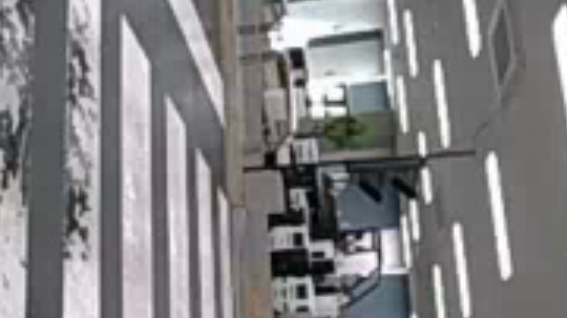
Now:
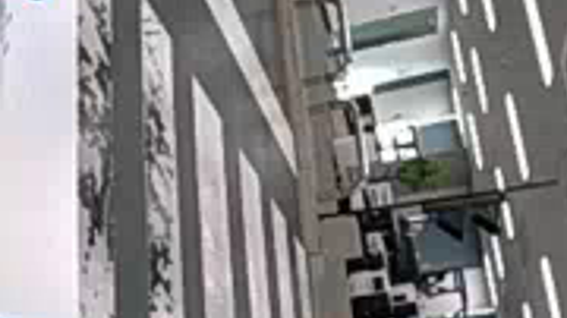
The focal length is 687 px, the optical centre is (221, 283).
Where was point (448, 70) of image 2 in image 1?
[382, 31]
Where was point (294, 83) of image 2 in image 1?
[228, 30]
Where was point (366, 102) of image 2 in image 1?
[300, 55]
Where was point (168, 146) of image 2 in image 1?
[92, 88]
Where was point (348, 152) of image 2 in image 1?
[277, 106]
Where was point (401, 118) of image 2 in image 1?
[333, 74]
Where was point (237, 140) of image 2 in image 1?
[165, 85]
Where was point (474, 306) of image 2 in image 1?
[388, 266]
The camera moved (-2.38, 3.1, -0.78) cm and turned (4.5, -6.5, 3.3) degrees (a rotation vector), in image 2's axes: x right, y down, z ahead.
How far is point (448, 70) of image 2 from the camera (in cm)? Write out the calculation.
Match in image 1: (382, 31)
Lens distortion: small
Corrected for the turn = (382, 31) rotated by (-4.5, 6.5, -3.3) degrees = (448, 73)
Parallax in y = 73 − 70 = 3 px, too small to triangulate
Depth by eye ≈ 721.0 cm
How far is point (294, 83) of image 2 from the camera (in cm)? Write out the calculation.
Match in image 1: (228, 30)
Lens distortion: small
Corrected for the turn = (228, 30) rotated by (-4.5, 6.5, -3.3) degrees = (292, 86)
Parallax in y = 86 − 83 = 3 px, too small to triangulate
Depth by eye ≈ 730.5 cm
